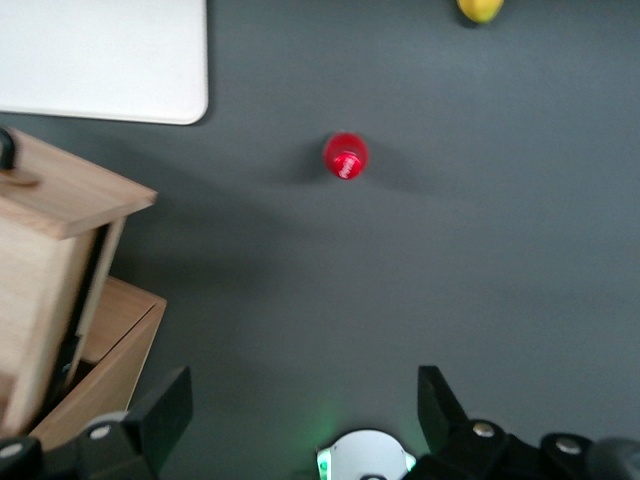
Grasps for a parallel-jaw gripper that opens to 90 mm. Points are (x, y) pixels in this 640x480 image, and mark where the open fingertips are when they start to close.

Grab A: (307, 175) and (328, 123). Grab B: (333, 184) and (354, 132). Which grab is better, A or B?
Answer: B

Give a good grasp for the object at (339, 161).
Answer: [[318, 168], [366, 144]]

